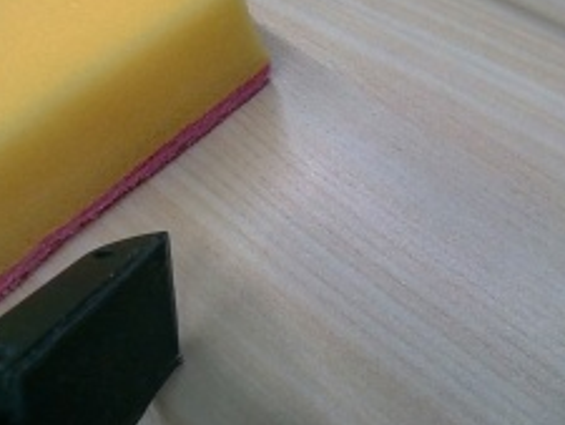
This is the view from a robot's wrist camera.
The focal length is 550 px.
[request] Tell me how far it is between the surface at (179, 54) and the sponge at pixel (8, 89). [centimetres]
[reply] approximately 2.8 cm
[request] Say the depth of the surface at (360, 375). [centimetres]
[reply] approximately 9.6 cm
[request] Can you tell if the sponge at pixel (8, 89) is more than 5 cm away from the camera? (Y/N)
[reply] Y
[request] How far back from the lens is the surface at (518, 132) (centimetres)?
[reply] approximately 11.3 cm
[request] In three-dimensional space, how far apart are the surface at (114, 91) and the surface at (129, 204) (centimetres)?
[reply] approximately 2.6 cm
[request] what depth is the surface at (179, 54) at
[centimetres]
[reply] approximately 10.6 cm
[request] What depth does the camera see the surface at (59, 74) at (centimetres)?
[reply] approximately 9.9 cm
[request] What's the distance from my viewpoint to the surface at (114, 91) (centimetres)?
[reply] approximately 10.1 cm
